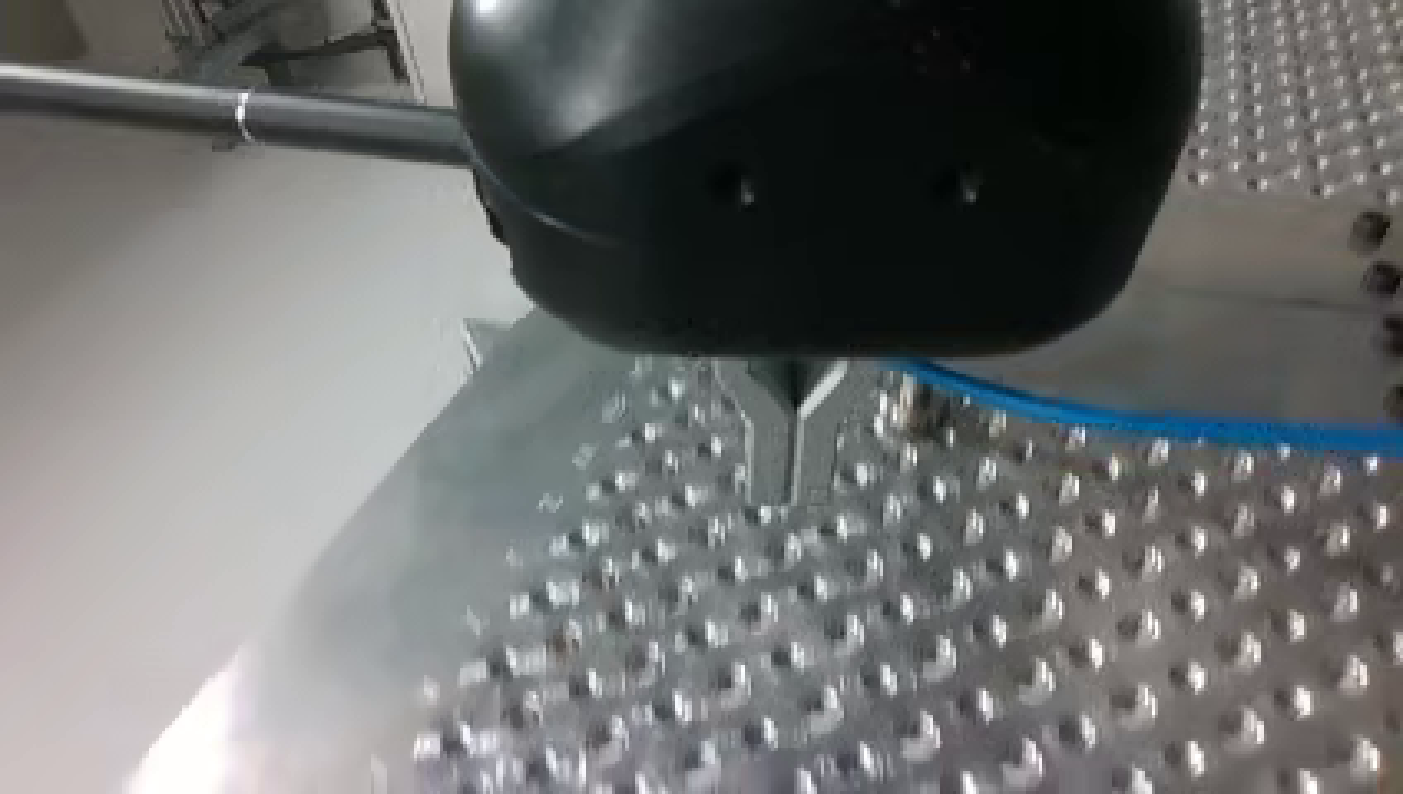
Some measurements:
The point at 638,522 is 0 mm above the work surface.
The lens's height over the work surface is 191 mm.
